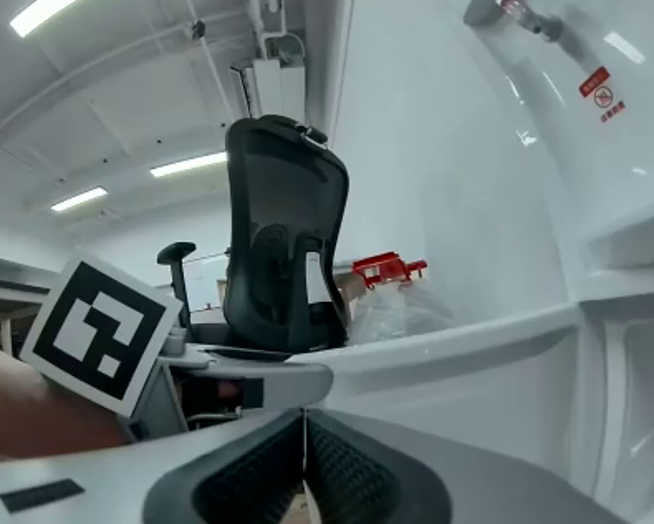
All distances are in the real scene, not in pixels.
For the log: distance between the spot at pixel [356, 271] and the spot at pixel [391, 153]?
955 mm

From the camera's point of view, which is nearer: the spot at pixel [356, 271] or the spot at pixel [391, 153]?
the spot at pixel [356, 271]

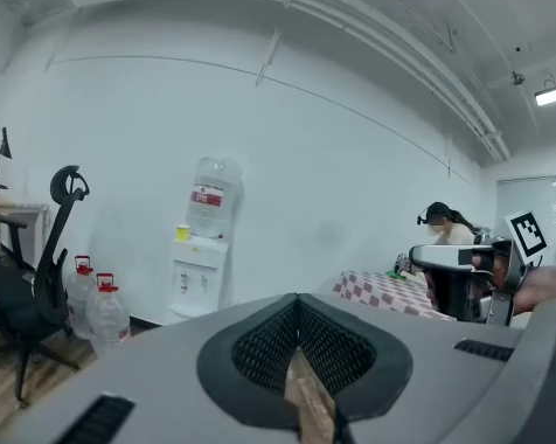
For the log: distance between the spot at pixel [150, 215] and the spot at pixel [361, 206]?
1622 mm

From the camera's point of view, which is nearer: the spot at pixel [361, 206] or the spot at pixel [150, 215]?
the spot at pixel [150, 215]

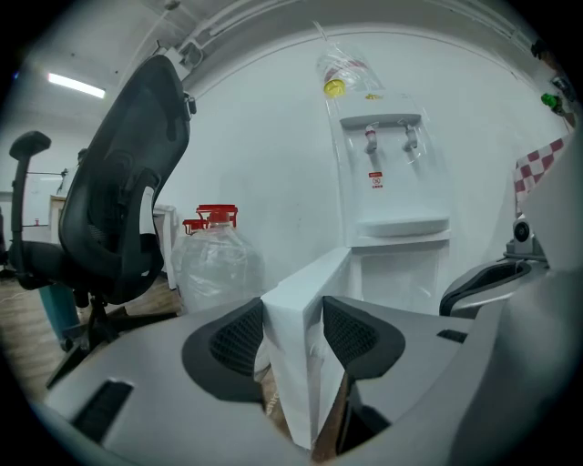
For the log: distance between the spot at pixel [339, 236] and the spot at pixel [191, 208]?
1118 mm

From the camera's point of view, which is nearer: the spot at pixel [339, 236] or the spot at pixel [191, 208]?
the spot at pixel [339, 236]

